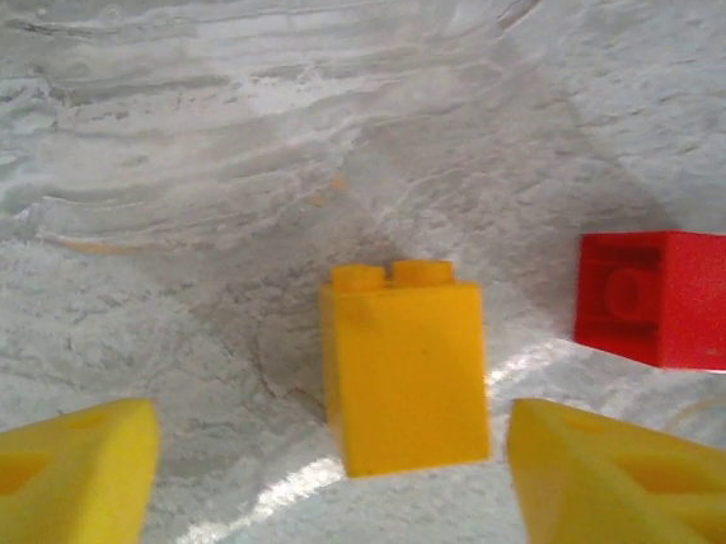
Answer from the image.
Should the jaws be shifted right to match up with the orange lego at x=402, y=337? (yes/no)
Yes.
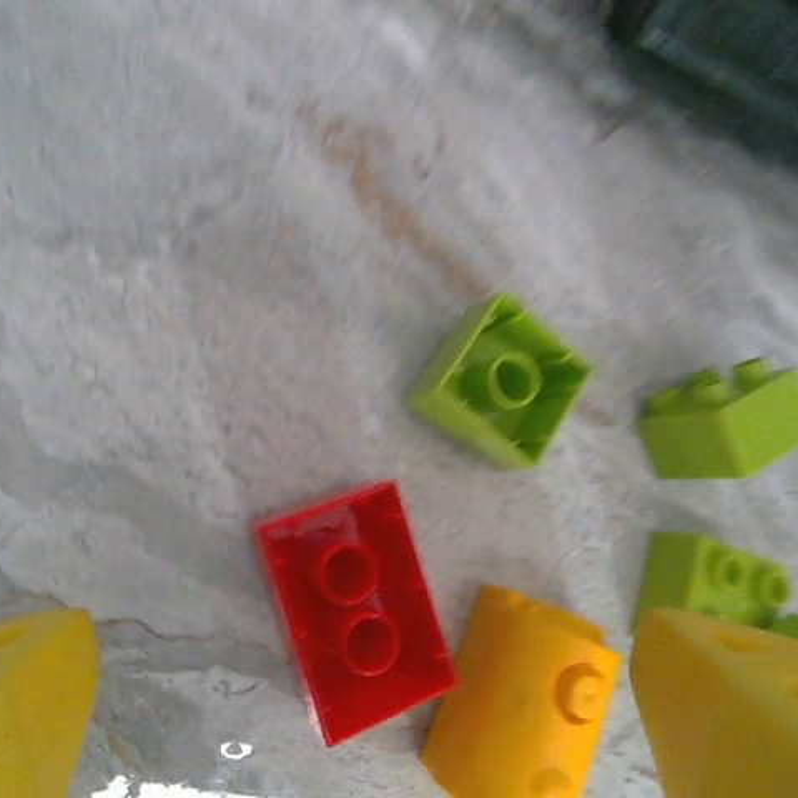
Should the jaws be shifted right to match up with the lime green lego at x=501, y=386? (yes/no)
Yes.
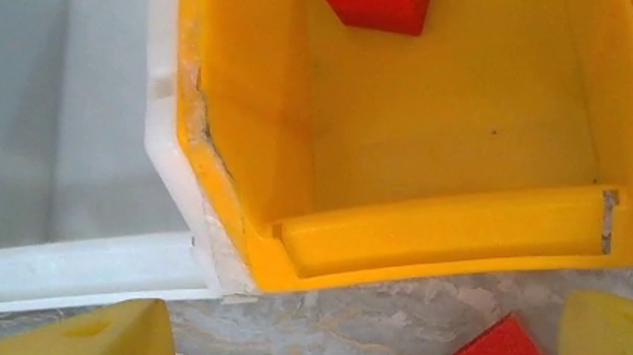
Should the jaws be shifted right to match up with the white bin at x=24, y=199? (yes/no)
No.
